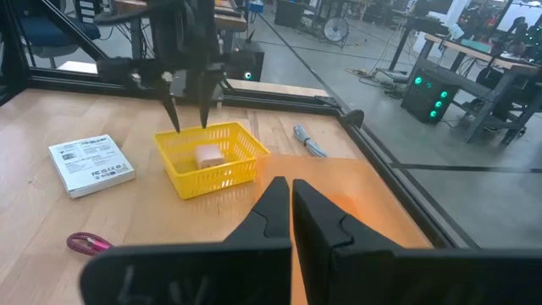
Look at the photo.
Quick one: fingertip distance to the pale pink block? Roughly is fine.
356 millimetres

